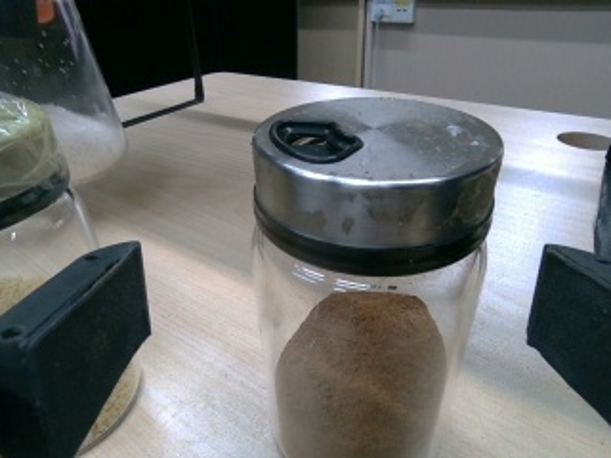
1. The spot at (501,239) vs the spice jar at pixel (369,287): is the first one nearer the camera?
No.
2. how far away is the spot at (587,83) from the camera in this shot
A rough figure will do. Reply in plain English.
134 cm, roughly.
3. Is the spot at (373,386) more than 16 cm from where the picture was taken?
No.
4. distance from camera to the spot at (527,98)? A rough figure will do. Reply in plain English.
I'd estimate 147 cm.
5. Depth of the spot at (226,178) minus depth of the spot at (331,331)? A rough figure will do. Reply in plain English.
Something like 24 cm.
